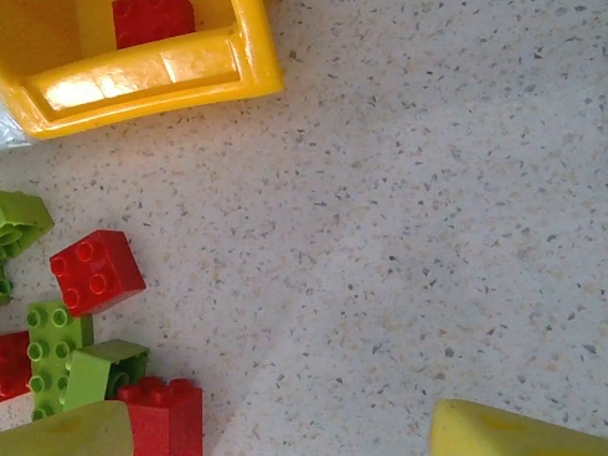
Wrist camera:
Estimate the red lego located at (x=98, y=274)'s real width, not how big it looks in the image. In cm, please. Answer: Around 3.5 cm across.
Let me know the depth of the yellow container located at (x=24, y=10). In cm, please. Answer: 20.6 cm or so.
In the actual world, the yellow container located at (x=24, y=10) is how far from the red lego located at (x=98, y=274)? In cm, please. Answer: They're about 11.8 cm apart.
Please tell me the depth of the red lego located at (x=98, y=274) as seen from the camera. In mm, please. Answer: Close to 217 mm.
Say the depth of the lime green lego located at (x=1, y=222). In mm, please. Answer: 222 mm or so.
